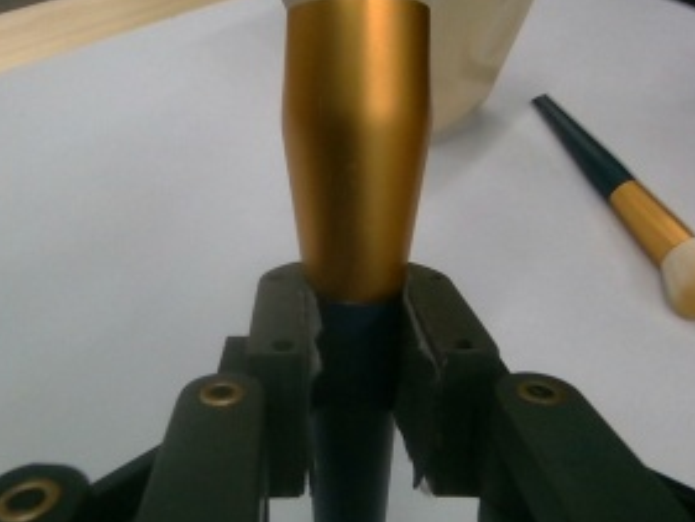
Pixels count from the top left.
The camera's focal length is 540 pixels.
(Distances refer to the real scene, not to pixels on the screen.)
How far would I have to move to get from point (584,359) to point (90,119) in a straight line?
approx 0.262 meters

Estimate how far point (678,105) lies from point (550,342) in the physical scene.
Close to 0.257 meters.

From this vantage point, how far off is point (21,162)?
About 0.241 meters.

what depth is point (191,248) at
It's about 0.229 meters away.

